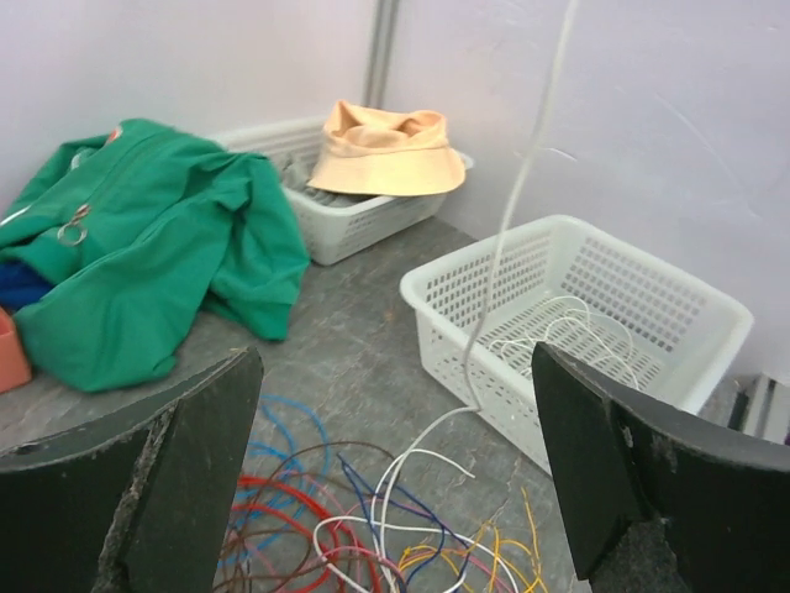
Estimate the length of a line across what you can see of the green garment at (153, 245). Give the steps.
Physical size ≈ 23.2 cm
Edges: (47, 280), (287, 203)
Size in the image = √((287 - 47)² + (280 - 203)²) = 252 px
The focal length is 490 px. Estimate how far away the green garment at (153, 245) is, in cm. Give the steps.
Distance from the camera = focal length × physical size / size in the image = 490 × 23.2 / 252 = 45.1 cm
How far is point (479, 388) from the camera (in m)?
0.442
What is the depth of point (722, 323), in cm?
54.5
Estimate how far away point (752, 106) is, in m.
0.542
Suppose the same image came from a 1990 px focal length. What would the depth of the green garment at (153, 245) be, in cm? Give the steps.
Distance from the camera = focal length × physical size / size in the image = 1990 × 23.2 / 252 = 183.2 cm
